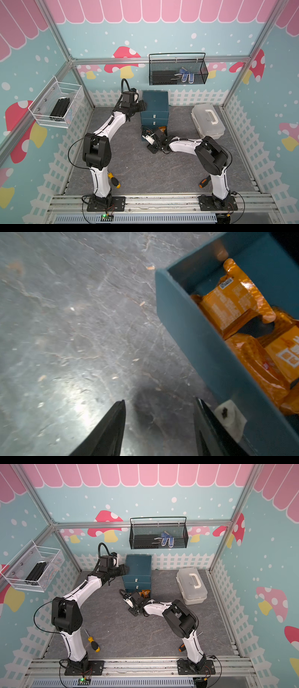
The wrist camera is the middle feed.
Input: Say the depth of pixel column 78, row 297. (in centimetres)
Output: About 13.4 cm.
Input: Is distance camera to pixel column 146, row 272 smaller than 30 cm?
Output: Yes.
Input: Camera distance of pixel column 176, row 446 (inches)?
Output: About 4.4 in.
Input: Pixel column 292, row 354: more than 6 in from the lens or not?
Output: No.
